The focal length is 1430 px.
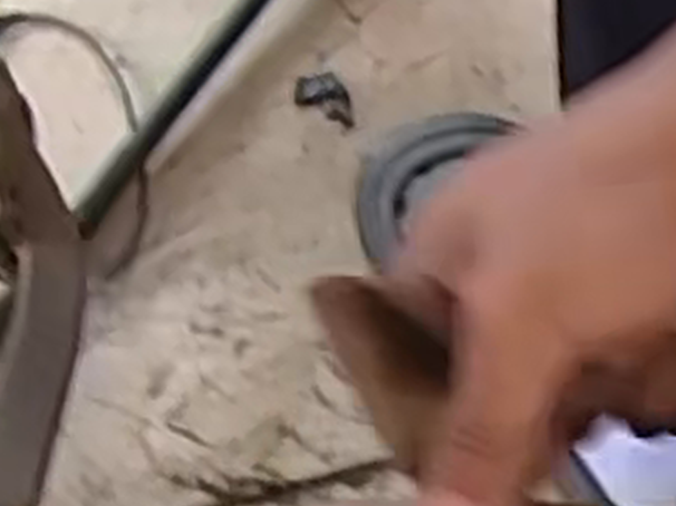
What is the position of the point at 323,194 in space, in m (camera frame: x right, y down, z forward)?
(-0.008, -0.029, 0.718)

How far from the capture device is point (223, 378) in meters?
0.675

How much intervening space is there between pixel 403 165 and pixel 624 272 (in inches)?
13.60

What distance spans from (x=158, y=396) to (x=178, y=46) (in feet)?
0.644

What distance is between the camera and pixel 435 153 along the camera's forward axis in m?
0.668

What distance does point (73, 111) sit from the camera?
0.736 metres

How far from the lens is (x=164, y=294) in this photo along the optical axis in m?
0.694

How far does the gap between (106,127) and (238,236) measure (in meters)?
0.096

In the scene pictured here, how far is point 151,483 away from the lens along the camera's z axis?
651 millimetres

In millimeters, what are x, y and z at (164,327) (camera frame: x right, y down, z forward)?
(-84, 36, 686)

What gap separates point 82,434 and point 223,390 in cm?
6.9

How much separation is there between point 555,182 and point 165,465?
0.366 metres

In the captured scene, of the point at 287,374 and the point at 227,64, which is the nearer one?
the point at 287,374

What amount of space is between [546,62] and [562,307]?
0.435 meters

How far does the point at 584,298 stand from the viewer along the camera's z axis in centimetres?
32.7

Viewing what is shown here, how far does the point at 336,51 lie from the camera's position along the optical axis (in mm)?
750

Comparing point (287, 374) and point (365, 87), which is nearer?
point (287, 374)

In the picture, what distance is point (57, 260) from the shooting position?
0.625 metres

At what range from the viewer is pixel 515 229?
335 mm

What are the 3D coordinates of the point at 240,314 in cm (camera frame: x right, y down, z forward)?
(-4.7, 3.0, 68.9)
